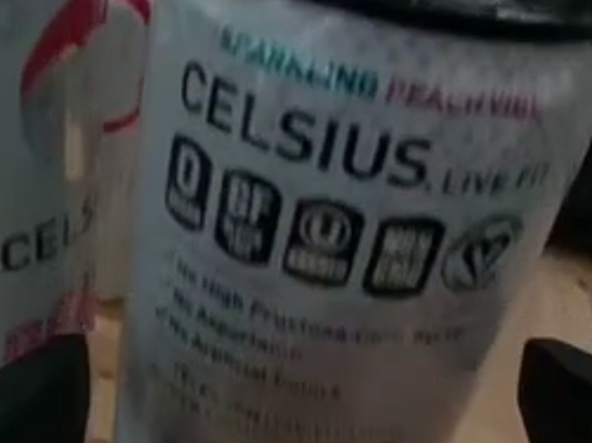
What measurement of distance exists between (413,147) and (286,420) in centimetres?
4.1

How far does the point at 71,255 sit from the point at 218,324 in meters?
0.053

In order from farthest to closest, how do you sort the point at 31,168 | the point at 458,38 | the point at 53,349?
1. the point at 31,168
2. the point at 53,349
3. the point at 458,38

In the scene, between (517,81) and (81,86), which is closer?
(517,81)

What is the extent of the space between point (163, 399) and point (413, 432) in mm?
35

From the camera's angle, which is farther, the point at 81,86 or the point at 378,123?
the point at 81,86

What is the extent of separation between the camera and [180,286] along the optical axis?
9.5cm

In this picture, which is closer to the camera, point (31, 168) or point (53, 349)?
point (53, 349)

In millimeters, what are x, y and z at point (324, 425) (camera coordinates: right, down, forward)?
(4, 27, 99)

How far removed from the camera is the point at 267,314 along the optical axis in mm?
91

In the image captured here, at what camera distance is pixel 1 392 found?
0.267 ft

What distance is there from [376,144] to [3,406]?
0.047m

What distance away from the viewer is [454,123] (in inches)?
3.05

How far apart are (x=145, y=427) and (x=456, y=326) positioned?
49 mm

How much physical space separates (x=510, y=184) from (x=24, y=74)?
0.226 feet

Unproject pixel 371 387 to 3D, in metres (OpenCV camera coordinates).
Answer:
(0.009, 0.021, 0.096)

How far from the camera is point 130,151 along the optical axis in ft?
0.745

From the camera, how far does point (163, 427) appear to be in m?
0.108

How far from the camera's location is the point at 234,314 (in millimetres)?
93

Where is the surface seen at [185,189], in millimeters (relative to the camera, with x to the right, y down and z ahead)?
(-13, -4, 88)

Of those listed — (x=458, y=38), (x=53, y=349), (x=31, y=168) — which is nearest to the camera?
(x=458, y=38)

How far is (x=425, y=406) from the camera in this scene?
10.3 centimetres

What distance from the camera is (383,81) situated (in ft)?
0.246
